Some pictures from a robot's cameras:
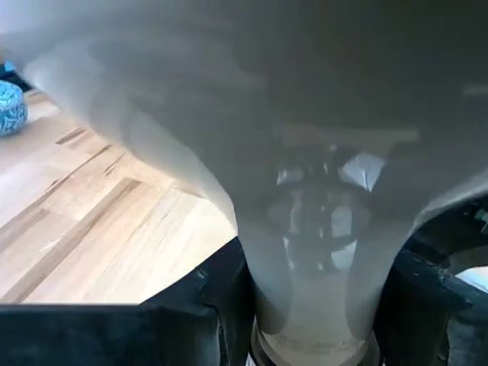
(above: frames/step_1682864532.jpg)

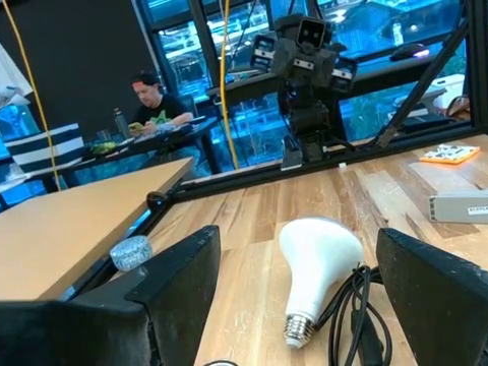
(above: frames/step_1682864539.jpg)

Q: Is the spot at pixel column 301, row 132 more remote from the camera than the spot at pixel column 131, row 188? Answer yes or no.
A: No.
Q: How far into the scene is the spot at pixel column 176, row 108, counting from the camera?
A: 229.6 centimeters.
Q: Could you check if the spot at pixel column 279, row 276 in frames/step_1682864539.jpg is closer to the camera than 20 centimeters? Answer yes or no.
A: No.
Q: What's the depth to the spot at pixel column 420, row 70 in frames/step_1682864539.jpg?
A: 84.6 centimeters.
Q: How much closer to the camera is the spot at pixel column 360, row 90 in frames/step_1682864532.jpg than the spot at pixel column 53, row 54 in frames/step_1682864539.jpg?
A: 208.3 centimeters.
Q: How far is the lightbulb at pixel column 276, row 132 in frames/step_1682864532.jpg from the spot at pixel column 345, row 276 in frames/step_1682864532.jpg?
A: 3.5 centimeters.
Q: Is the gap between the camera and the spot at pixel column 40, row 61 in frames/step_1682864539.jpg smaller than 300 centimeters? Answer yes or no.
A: Yes.
